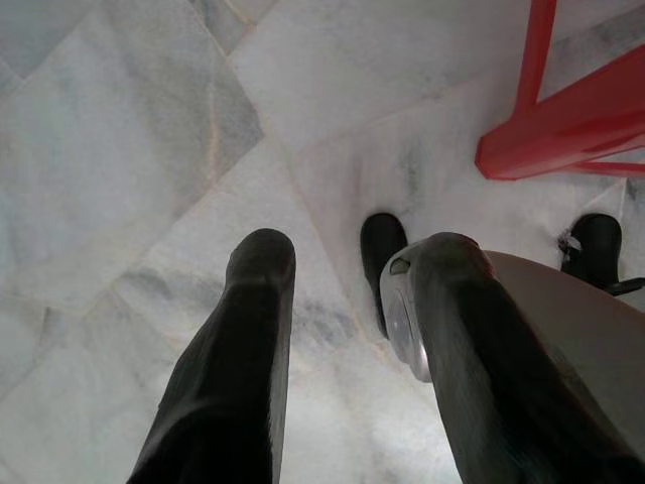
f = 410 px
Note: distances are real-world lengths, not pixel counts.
The direct distance between the point at (109, 188) and the point at (308, 330) works out to 396 millimetres.
The point at (257, 167) and the point at (271, 197) sit about 50 millimetres from each other.
distance from the point at (33, 53) to the point at (99, 408) is roughly 597 millimetres
